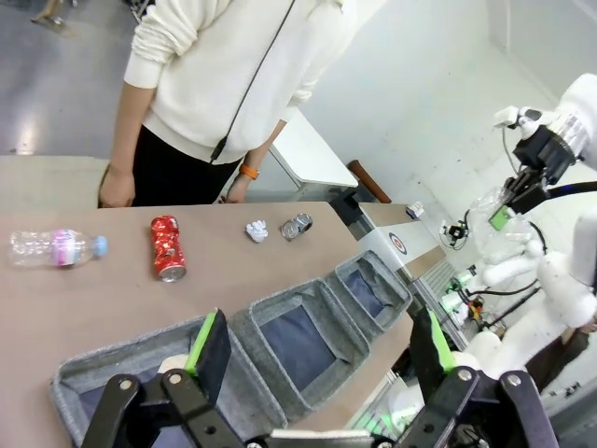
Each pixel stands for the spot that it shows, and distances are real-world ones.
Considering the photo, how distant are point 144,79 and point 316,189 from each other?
1.013 m

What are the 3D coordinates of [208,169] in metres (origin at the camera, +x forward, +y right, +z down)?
(0.860, -0.243, -0.158)

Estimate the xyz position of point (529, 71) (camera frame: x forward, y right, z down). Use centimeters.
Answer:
(259.3, 230.9, -159.5)

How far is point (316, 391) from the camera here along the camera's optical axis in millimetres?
638

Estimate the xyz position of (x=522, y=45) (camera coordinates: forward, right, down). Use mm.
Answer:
(2273, 2023, -1677)

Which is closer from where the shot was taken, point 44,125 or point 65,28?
point 44,125

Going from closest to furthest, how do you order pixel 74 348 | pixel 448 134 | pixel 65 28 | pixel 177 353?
pixel 74 348 → pixel 177 353 → pixel 65 28 → pixel 448 134

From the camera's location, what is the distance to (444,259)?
2.694 meters

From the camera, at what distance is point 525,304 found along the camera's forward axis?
2.600 m

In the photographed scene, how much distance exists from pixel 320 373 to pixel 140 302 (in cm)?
40.1

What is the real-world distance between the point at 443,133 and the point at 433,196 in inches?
26.56

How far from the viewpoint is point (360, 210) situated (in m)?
2.108

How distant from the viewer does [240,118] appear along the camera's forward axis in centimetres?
71.4

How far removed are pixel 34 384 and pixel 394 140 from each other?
3698 mm

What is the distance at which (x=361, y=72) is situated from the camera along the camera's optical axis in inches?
90.87

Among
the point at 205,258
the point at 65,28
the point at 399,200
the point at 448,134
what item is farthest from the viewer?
the point at 399,200

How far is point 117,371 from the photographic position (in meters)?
0.400

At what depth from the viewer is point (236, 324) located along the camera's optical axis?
1.870 ft

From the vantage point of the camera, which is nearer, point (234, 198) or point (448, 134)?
point (234, 198)

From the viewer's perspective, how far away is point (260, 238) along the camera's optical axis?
83.4 centimetres

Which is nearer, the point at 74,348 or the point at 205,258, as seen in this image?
the point at 74,348

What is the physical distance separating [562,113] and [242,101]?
0.617m

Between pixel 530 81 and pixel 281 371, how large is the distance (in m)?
3.619
